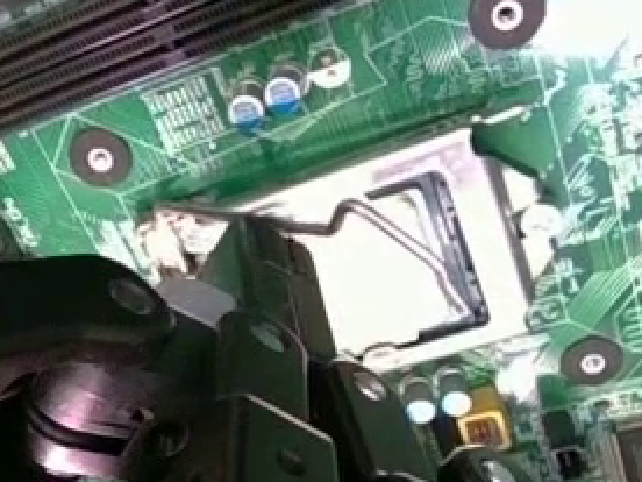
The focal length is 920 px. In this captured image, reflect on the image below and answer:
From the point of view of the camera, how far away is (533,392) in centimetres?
19.9

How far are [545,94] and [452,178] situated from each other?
0.067 feet

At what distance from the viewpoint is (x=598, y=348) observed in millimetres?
192

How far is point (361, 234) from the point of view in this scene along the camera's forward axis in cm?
17.4

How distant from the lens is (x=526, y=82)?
0.540ft

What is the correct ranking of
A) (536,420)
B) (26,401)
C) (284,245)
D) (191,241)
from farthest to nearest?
(536,420) > (191,241) > (284,245) > (26,401)

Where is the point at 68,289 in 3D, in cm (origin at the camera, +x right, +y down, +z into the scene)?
(-3.0, 0.6, 10.6)

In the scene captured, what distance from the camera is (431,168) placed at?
0.555ft

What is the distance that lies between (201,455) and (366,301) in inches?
3.50

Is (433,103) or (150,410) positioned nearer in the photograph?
(150,410)

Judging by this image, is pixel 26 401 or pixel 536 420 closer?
pixel 26 401

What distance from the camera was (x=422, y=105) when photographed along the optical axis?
167 mm

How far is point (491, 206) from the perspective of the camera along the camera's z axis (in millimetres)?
173

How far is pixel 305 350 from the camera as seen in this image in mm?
129

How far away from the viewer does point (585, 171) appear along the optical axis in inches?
6.80

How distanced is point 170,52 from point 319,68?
0.03 metres

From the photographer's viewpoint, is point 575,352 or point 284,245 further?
point 575,352

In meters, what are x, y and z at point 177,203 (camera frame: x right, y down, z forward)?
(-0.027, -0.007, 0.176)

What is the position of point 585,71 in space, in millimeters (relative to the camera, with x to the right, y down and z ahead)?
(43, -28, 164)

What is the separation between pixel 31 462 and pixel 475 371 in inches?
4.40

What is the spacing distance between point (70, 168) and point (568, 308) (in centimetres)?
10.1

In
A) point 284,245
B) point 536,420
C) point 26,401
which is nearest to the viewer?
point 26,401

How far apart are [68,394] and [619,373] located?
0.13 meters
